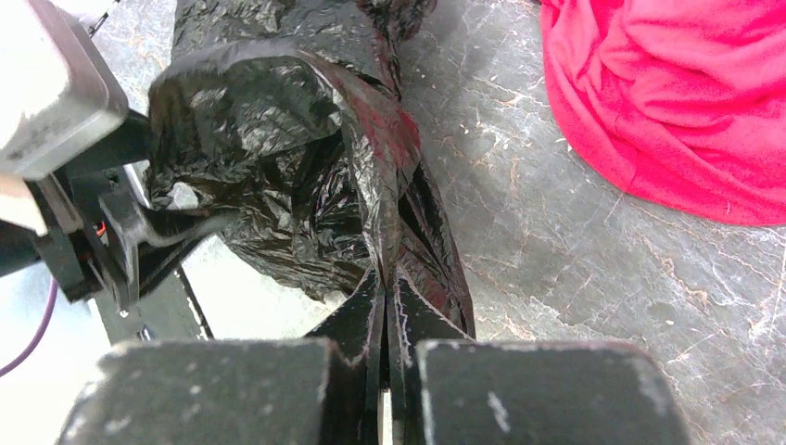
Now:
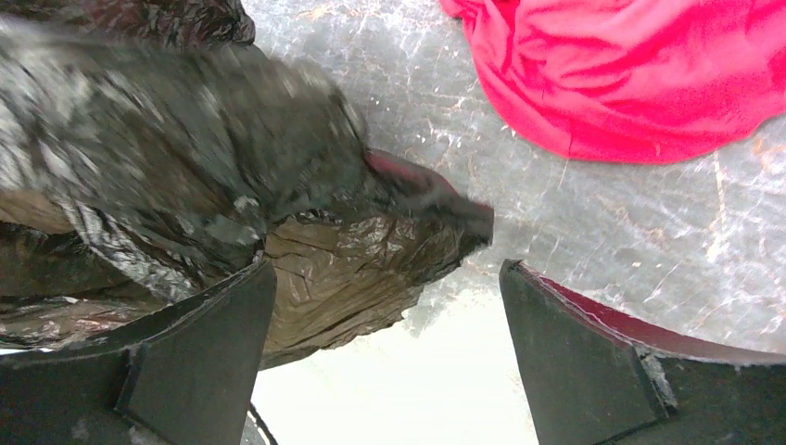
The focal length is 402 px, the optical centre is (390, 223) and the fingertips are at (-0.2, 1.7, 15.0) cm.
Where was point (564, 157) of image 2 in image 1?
[621, 189]
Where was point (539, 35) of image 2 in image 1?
[635, 49]
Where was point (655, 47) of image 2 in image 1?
[765, 97]
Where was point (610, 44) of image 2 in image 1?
[718, 81]
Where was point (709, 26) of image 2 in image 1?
out of view
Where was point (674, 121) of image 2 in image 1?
[759, 184]
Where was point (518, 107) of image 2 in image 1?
[585, 122]
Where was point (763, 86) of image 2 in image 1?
out of view
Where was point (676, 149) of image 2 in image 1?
[747, 212]
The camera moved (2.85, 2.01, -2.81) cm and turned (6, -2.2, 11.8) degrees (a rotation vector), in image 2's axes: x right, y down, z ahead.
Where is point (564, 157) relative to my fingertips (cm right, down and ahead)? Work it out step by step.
In image 1: (621, 189)
Lens distortion: small
Without the rotation = (621, 189) rotated by (-6, 2.2, -11.8) degrees = (632, 182)
Shift in x = 632 - 564 = 68 px
Pixels from centre = 632 - 390 = 242 px
Depth = (focal length · move right - pixels from centre · move ahead) / shift = (402 · 2.85 - 242 · (-2.81)) / 68 = (1145.7 - (-680.02)) / 68 = 1825.72 / 68 = 26.8 cm
Right of the camera = (x - centre x) · depth / focal length = (564 - 390) · 26.8 / 402 = 11.6 cm
Down from the camera = (y - centre y) · depth / focal length = (157 - 223) · 26.8 / 402 = -4.4 cm
Offset = (right, down, depth) - fingertips = (11.6, -4.4, 26.8) - (-0.2, 1.7, 15.0) = (11.8, -6.1, 11.8) cm
Between the fingers? no
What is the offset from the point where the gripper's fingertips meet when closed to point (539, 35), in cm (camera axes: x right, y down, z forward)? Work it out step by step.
In image 1: (635, 49)
Lens distortion: small
Without the rotation = (635, 49) rotated by (-6, 2.2, -11.8) degrees = (609, 47)
Shift in x = 609 - 539 = 70 px
Pixels from centre = 609 - 390 = 219 px
Depth = (focal length · move right - pixels from centre · move ahead) / shift = (402 · 2.85 - 219 · (-2.81)) / 70 = (1145.7 - (-615.39)) / 70 = 1761.09 / 70 = 25.2 cm
Right of the camera ≈ 9.4 cm
Down from the camera ≈ -11.9 cm
Offset = (right, down, depth) - fingertips = (9.4, -11.9, 25.2) - (-0.2, 1.7, 15.0) = (9.6, -13.6, 10.2) cm
Between the fingers? no
